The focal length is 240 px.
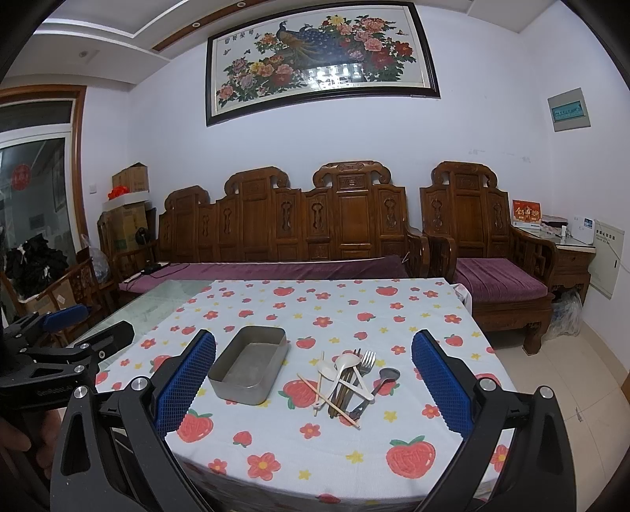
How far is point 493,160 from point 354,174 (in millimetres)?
1059

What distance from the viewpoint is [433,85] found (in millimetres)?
1199

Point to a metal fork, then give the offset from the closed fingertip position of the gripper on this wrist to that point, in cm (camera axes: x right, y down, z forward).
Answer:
[366,364], offset (11.6, 18.2, 36.8)

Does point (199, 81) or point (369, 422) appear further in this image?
point (199, 81)

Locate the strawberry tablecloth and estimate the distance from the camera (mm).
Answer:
(394, 315), 682 mm

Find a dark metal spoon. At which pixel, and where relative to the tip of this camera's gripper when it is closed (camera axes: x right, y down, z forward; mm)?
(388, 374), offset (154, 189, 321)

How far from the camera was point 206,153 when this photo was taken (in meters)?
1.725

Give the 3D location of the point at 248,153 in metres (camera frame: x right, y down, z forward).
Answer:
(-0.493, -0.849, 1.657)

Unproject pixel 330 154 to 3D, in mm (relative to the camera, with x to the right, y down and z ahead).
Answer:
(113, -761, 1545)

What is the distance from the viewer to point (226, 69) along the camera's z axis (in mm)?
1436

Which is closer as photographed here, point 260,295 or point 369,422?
point 369,422

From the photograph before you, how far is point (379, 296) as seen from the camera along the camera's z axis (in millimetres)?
808

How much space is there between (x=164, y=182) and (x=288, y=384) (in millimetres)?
2232

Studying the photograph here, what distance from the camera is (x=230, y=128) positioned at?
63.68 inches

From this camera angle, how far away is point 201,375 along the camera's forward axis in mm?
93

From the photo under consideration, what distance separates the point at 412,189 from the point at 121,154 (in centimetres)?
291.7

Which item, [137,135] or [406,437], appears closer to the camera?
[406,437]

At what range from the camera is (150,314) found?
0.793 metres

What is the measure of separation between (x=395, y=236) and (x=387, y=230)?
6.5 cm

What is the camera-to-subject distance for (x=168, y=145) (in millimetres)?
1767

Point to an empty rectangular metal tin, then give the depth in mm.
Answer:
[249, 365], 522 mm
